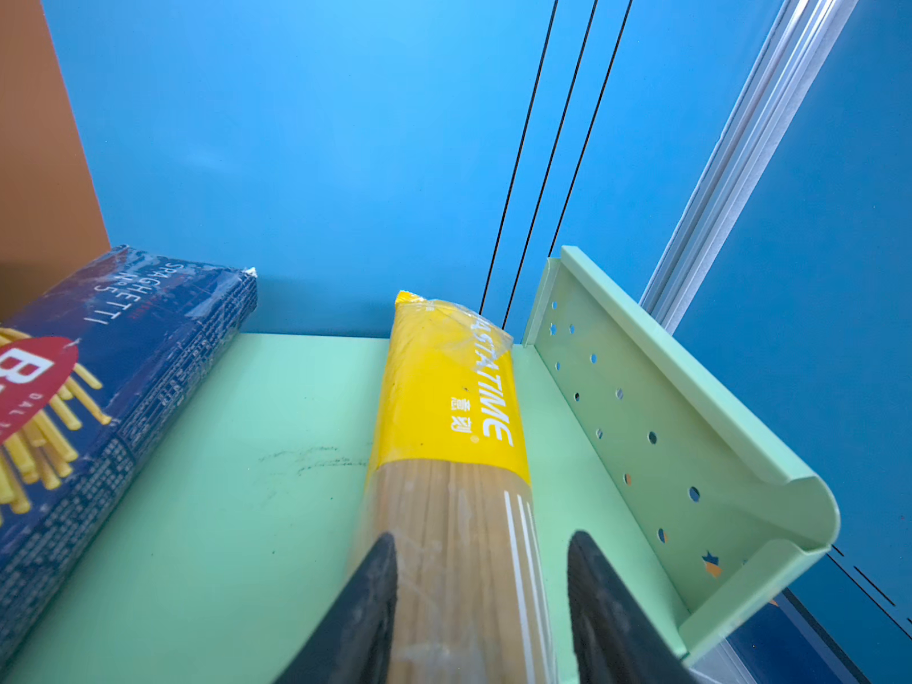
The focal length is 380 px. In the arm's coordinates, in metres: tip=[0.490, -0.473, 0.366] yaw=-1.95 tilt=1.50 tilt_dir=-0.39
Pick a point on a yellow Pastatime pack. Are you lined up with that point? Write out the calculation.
Yellow Pastatime pack: at (450, 411)
Going straight down, the gripper lands at: (449, 627)
Error right in the picture ≈ -0.008 m
Error up in the picture ≈ 0.081 m
Picture right, in the arm's axes = (cos(yaw), sin(yaw)) = (cos(-1.95), sin(-1.95)) = (-0.370, -0.929)
Picture up, in the arm's axes = (-sin(yaw), cos(yaw)) = (0.929, -0.370)
Move = error right × picture right + error up × picture up = -0.008 × (-0.370, -0.929) + 0.081 × (0.929, -0.370) = (0.078, -0.023) m
Goal = tip + move = (0.490, -0.473) + (0.078, -0.023) = (0.568, -0.496) m
Distance to move = √(0.078² + (-0.023)²) = 0.081 m
Lined up (within 0.02 m)? 0.081 ≥ 0.02, so no
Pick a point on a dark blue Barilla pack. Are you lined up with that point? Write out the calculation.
Dark blue Barilla pack: at (73, 383)
Going straight down, the gripper lands at: (449, 627)
Error right in the picture ≈ -0.146 m
Error up in the picture ≈ 0.059 m
Picture right, in the arm's axes = (cos(yaw), sin(yaw)) = (cos(-1.95), sin(-1.95)) = (-0.370, -0.929)
Picture up, in the arm's axes = (-sin(yaw), cos(yaw)) = (0.929, -0.370)
Move = error right × picture right + error up × picture up = -0.146 × (-0.370, -0.929) + 0.059 × (0.929, -0.370) = (0.109, 0.114) m
Goal = tip + move = (0.490, -0.473) + (0.109, 0.114) = (0.599, -0.359) m
Distance to move = √(0.109² + 0.114²) = 0.158 m
Lined up (within 0.02 m)? 0.158 ≥ 0.02, so no
